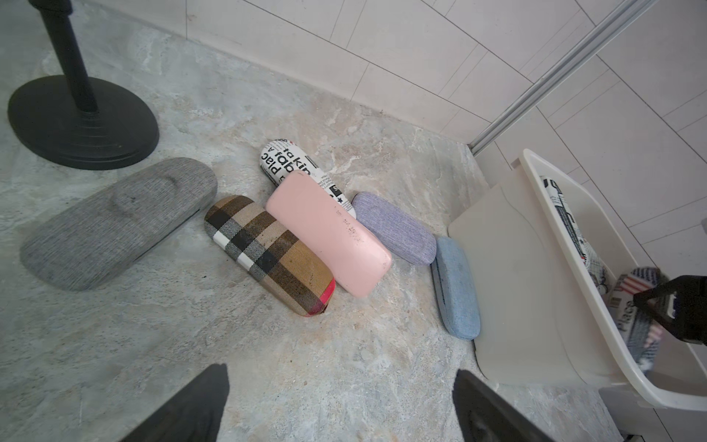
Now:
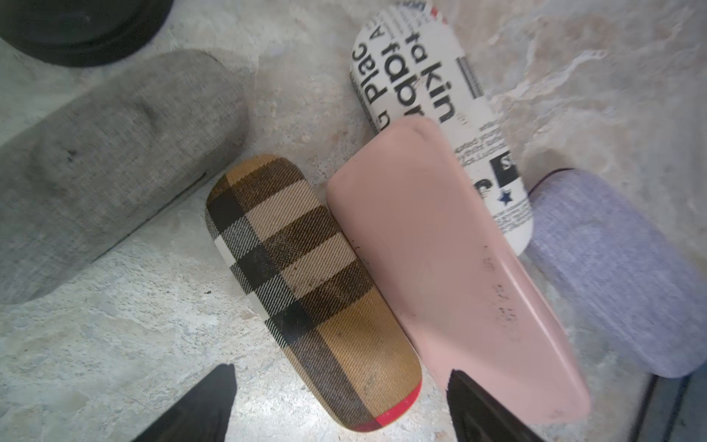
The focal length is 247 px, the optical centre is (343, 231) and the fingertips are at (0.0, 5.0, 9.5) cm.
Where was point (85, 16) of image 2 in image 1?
[118, 145]
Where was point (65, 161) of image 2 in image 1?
[130, 202]
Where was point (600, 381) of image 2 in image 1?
[413, 279]
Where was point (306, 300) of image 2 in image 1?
[271, 248]
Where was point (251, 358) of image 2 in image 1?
[240, 309]
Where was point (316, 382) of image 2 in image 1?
[286, 289]
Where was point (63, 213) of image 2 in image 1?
[132, 225]
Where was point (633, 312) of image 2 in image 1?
[404, 238]
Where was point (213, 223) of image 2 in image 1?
[212, 226]
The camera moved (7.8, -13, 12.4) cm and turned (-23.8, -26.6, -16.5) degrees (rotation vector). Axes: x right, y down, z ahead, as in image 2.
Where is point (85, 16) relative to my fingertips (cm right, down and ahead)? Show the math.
Match in image 1: (118, 145)
Lens distortion: small
Corrected for the turn = (118, 145) rotated by (23.8, 26.6, 16.5) degrees = (285, -5)
Shift in x = 285 - 85 = 200 px
Pixels from centre = 285 - 343 = -58 px
Depth = (focal length * move right - pixels from centre * move ahead) / shift = (247 * 7.8 - (-58) * 12.4) / 200 = (1926.6 - (-719.2)) / 200 = 2645.8 / 200 = 13.2 cm
Right of the camera ~ -13.8 cm
Down from the camera ~ -10.8 cm
Offset = (right, down, depth) - fingertips = (-13.8, -10.8, 13.2) - (0.0, 5.0, 9.5) = (-13.8, -15.8, 3.7) cm
Would closing now pinch that exact spot? no
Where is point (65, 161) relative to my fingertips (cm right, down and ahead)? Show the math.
Match in image 1: (130, 202)
Lens distortion: small
Corrected for the turn = (130, 202) rotated by (23.8, 26.6, 16.5) degrees = (290, 64)
Shift in x = 290 - 65 = 225 px
Pixels from centre = 290 - 343 = -53 px
Depth = (focal length * move right - pixels from centre * move ahead) / shift = (247 * 7.8 - (-53) * 12.4) / 225 = (1926.6 - (-657.2)) / 225 = 2583.8 / 225 = 11.5 cm
Right of the camera ~ -13.0 cm
Down from the camera ~ -3.1 cm
Offset = (right, down, depth) - fingertips = (-13.0, -3.1, 11.5) - (0.0, 5.0, 9.5) = (-13.0, -8.1, 2.0) cm
Would closing now pinch that exact spot? no
